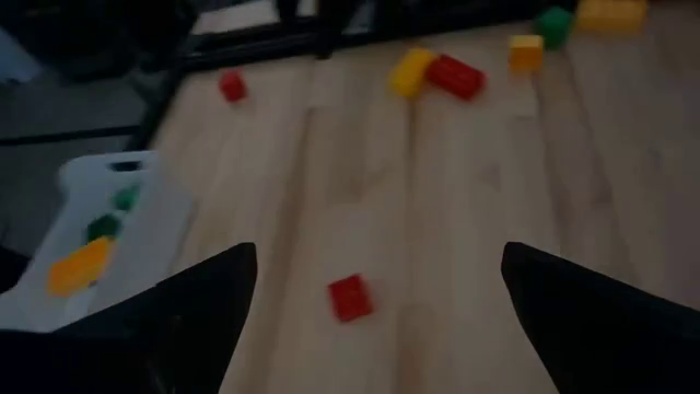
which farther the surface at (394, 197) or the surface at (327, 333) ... the surface at (394, 197)
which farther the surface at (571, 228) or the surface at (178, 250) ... the surface at (178, 250)
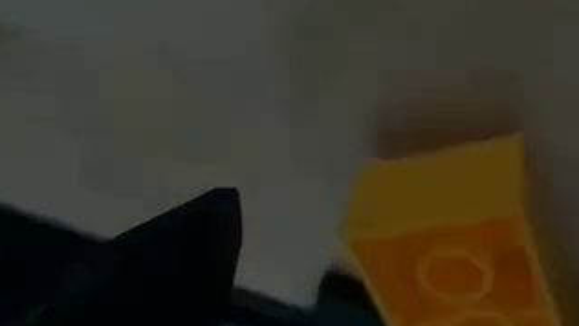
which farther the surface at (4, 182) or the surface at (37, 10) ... the surface at (4, 182)
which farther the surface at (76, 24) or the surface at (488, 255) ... the surface at (76, 24)
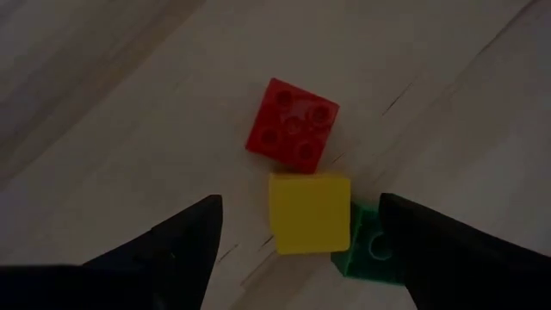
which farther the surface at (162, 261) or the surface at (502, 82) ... the surface at (502, 82)
